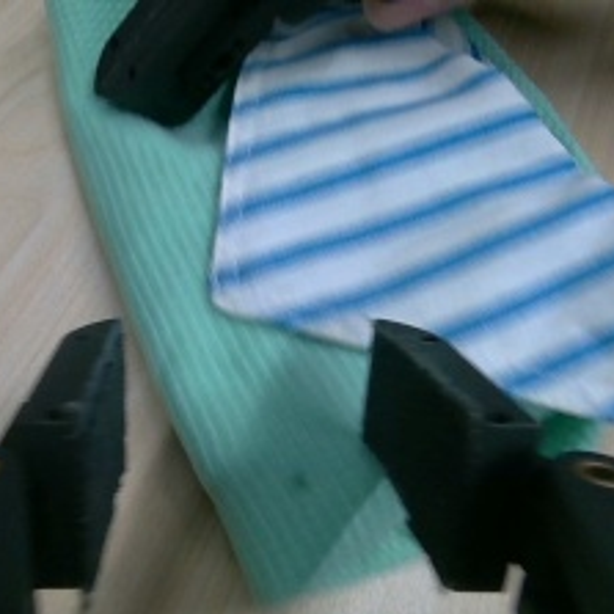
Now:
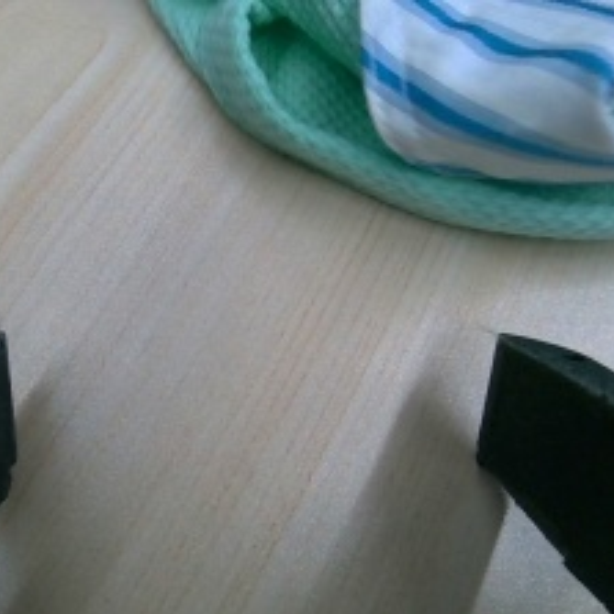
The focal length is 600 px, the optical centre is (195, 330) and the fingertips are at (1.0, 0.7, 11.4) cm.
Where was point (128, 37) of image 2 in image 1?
[63, 208]
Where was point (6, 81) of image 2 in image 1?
out of view
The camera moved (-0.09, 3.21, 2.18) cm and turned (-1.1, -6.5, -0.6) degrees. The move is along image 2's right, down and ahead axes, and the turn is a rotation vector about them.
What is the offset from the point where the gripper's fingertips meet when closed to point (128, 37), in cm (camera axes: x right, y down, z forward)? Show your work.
Same point in image 1: (63, 208)
Lens distortion: small
With the camera's turn undone = (63, 208) rotated by (1.1, 6.5, 0.6) degrees = (134, 197)
Disparity in y = 197 - 37 = 160 px
Pixels from centre = 197 - 330 = -133 px
Depth = (focal length * move down - pixels from centre * move ahead) / disparity = (600 * 3.21 - (-133) * 2.18) / 160 = (1926 - (-289.94)) / 160 = 2215.94 / 160 = 13.8 cm
Right of the camera = (x - centre x) * depth / focal length = (128 - 195) * 13.8 / 600 = -1.5 cm
Down from the camera = (y - centre y) * depth / focal length = (37 - 330) * 13.8 / 600 = -6.7 cm
From the fingertips = (right, down, depth) - fingertips = (-1.5, -6.7, 13.8) - (1.0, 0.7, 11.4) = (-2.5, -7.4, 2.4) cm
Would closing now pinch that exact spot? no
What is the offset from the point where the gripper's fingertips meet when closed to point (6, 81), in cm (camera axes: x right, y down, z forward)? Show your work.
Same point in image 1: out of view, so can't triangulate
Estimated depth: about 13.2 cm
Right of the camera = (x - centre x) * depth / focal length = (6 - 195) * 13.2 / 600 = -4.2 cm
Down from the camera = (y - centre y) * depth / focal length = (81 - 330) * 13.2 / 600 = -5.5 cm
From the fingertips = (right, down, depth) - fingertips = (-4.2, -5.5, 13.2) - (1.0, 0.7, 11.4) = (-5.2, -6.2, 1.8) cm
Would closing now pinch that exact spot? no
